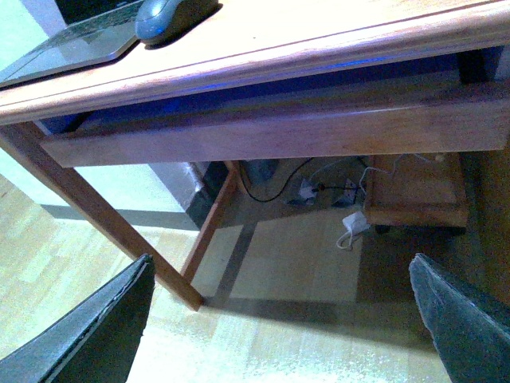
sideways alignment to the mouse located at [171, 16] ... Left by 89 mm.
fingertip approach offset of the mouse located at [171, 16] ... 271 mm.
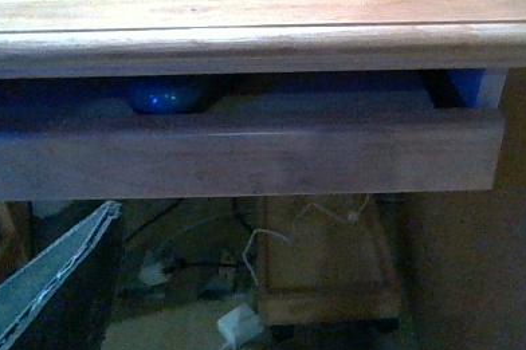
sideways alignment to the mouse located at [171, 95] ... Left by 78 mm.
fingertip approach offset of the mouse located at [171, 95] ... 186 mm.
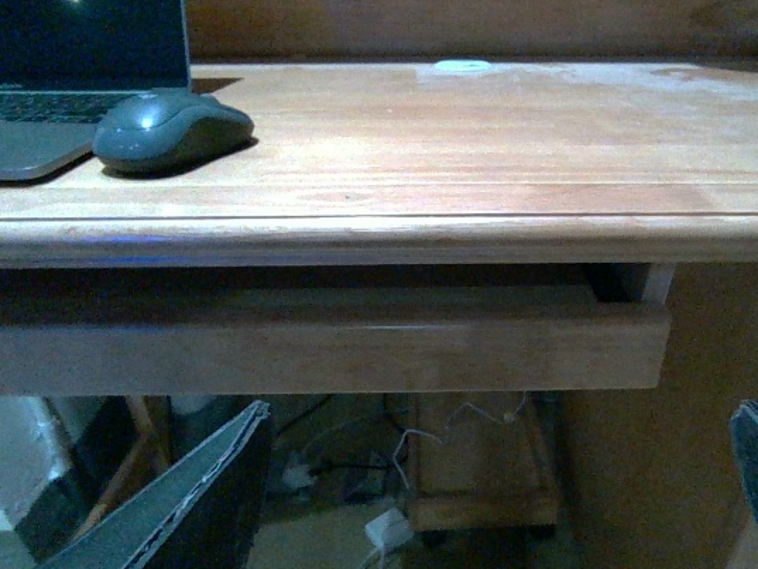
sideways alignment to the dark grey mouse located at [171, 129] ... Left by 166 mm.
fingertip approach offset of the dark grey mouse located at [171, 129] ... 240 mm.
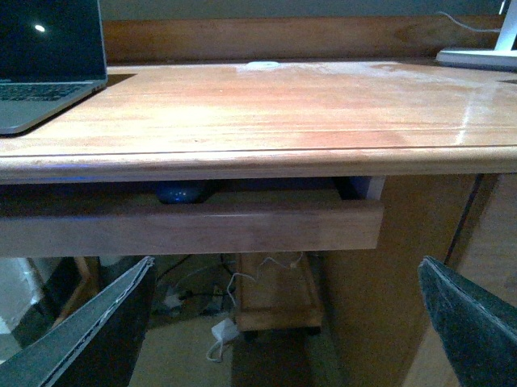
sideways alignment to the mouse located at [182, 192] ... Left by 80 mm.
fingertip approach offset of the mouse located at [182, 192] ... 187 mm.
